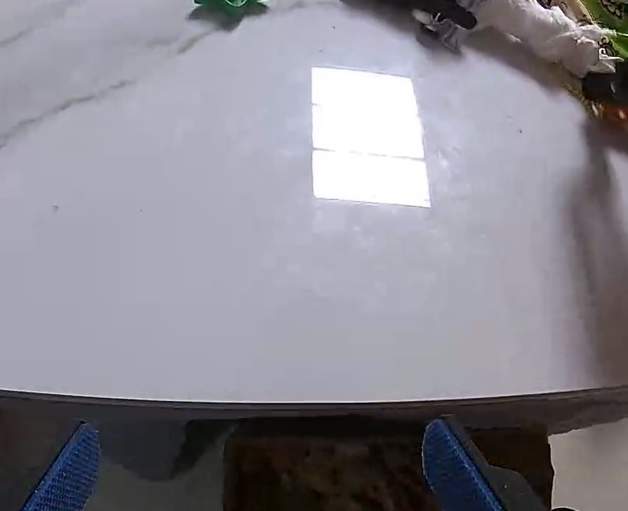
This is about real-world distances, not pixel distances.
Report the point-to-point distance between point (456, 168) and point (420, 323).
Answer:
Approximately 2.9 inches.
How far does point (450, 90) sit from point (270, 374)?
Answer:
Estimated: 6.3 inches.
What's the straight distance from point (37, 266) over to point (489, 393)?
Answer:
My estimate is 6.9 inches.
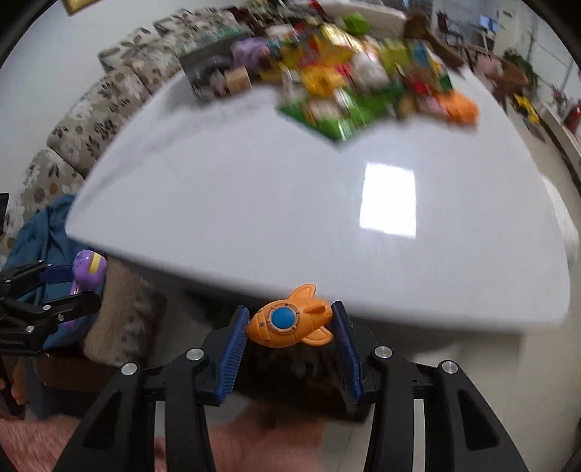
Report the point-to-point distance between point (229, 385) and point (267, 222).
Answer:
Approximately 5.5 inches.
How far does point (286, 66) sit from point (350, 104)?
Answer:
Estimated: 5.2 inches.
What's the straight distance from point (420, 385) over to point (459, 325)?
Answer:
My estimate is 4.2 inches.
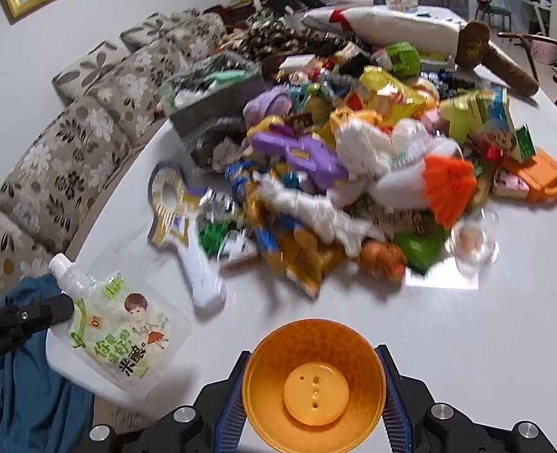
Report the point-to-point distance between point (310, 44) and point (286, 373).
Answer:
Approximately 21.5 inches.
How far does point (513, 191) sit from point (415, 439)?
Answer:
Estimated: 11.3 inches.
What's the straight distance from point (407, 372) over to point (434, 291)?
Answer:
My estimate is 2.8 inches.
